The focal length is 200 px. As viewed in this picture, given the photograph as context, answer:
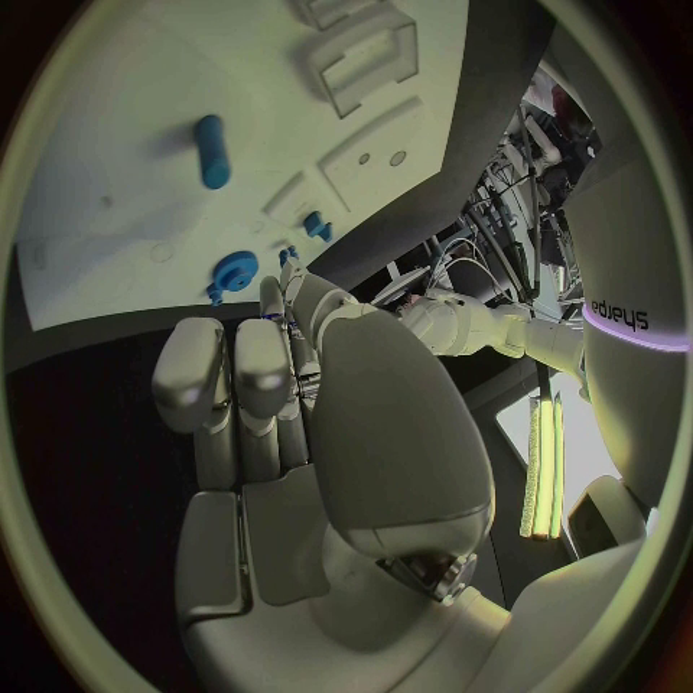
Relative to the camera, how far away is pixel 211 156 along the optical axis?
0.064 m

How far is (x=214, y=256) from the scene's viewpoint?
18.0cm

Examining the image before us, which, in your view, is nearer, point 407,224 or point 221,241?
point 221,241

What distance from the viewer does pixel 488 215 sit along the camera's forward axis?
63.1cm

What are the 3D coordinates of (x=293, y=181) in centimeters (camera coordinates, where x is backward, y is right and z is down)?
(-15.7, -4.6, -12.6)

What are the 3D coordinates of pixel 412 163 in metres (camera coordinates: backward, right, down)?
(-0.207, 0.094, -0.195)

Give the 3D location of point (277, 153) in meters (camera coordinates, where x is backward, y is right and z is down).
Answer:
(-0.122, -0.051, -0.123)

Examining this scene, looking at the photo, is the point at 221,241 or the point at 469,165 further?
the point at 469,165

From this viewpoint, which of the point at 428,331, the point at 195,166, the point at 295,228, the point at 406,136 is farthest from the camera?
the point at 428,331

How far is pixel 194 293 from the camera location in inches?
8.18

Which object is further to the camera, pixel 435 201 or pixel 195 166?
pixel 435 201

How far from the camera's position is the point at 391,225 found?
39.1 cm

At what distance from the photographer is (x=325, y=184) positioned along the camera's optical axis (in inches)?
7.16

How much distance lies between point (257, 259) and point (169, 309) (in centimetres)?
13.3

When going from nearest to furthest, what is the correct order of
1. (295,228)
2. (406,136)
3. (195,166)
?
(195,166) → (406,136) → (295,228)

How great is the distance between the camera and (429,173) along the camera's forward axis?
9.73 inches

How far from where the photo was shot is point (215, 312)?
28.7 cm

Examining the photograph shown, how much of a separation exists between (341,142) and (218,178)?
123 mm

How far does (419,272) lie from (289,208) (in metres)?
1.622

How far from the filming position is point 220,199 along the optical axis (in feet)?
0.417

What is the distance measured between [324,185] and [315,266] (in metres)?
0.207

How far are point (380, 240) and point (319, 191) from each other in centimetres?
28.9

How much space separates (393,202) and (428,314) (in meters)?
0.175
